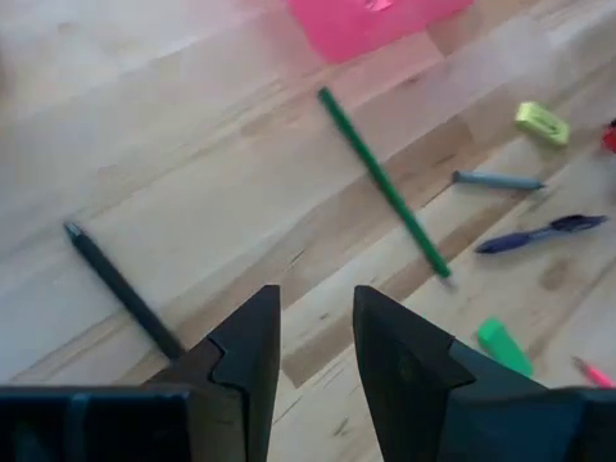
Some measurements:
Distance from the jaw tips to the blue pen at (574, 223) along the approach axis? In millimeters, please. 228
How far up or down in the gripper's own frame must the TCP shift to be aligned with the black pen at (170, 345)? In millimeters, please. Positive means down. 86
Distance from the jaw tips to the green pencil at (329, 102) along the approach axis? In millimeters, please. 217
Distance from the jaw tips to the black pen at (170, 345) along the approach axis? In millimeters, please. 105
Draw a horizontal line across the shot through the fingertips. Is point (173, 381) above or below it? below
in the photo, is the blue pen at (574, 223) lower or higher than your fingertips higher
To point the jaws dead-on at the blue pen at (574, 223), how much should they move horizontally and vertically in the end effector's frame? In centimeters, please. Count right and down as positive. 22.8, 5.2
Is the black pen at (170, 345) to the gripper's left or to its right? left
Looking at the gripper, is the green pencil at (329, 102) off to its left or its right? right
